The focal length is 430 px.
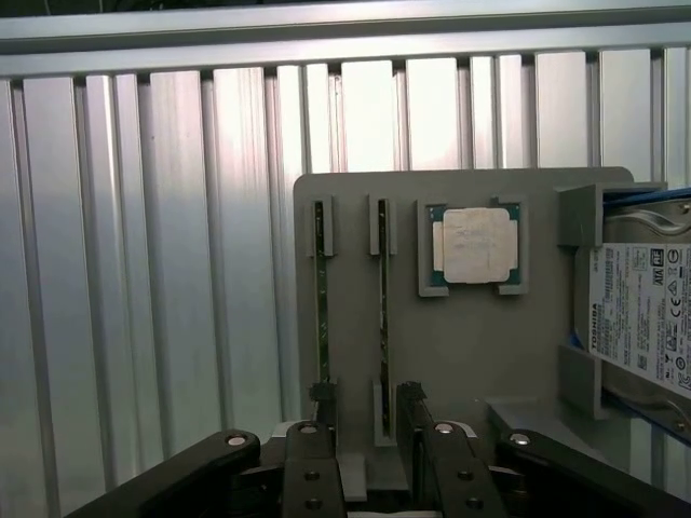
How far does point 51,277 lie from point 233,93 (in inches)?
6.54

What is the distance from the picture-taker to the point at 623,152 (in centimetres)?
26.2

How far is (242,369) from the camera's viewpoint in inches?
10.69

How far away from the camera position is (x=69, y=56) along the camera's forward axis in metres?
0.263

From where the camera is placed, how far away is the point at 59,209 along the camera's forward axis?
0.268 meters

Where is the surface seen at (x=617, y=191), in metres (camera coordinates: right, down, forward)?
(0.141, -0.038, 0.217)

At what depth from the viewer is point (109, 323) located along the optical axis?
27.2cm

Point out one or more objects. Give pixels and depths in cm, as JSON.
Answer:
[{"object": "grey holder", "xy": [356, 189], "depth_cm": 25.7}, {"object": "square silver chip", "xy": [474, 244], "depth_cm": 24.5}, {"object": "hard drive", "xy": [642, 313], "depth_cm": 19.3}]

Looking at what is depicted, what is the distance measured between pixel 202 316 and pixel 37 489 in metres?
0.161

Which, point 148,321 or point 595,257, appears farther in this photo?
point 148,321

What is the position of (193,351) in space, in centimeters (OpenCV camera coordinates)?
(-9.6, 5.6, 27.2)

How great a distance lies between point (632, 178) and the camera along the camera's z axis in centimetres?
25.6

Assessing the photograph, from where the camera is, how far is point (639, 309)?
0.640ft

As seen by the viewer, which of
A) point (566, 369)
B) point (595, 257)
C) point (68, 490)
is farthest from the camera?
point (68, 490)

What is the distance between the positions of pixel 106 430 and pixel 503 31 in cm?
36.0

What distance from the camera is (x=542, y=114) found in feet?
0.858

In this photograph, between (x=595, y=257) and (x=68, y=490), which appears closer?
(x=595, y=257)

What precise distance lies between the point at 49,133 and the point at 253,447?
0.875 feet
